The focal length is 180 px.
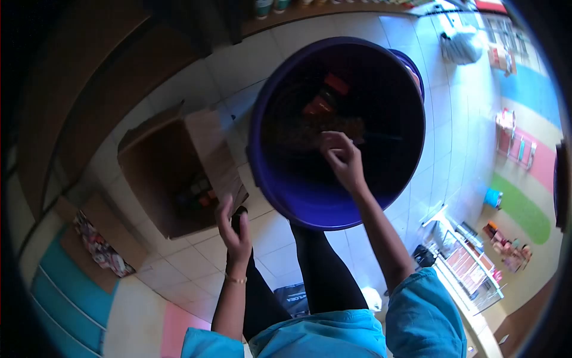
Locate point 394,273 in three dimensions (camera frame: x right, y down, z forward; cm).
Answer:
(20.2, 16.5, 27.2)

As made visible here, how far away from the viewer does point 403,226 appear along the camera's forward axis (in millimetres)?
1375

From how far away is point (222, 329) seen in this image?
0.28 meters

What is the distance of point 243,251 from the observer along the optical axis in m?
0.34

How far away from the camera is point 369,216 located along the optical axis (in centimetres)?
31.7

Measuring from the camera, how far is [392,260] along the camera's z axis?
28.0 centimetres

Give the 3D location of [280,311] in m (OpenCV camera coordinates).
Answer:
(-0.023, 0.419, 0.506)

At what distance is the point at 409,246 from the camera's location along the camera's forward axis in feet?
5.24

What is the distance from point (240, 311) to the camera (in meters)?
0.31

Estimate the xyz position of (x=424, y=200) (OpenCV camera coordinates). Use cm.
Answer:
(119.9, 13.3, 127.4)

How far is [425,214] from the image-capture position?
55.42 inches

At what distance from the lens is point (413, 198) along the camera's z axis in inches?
46.76

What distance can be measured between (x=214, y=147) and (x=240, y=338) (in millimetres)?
498
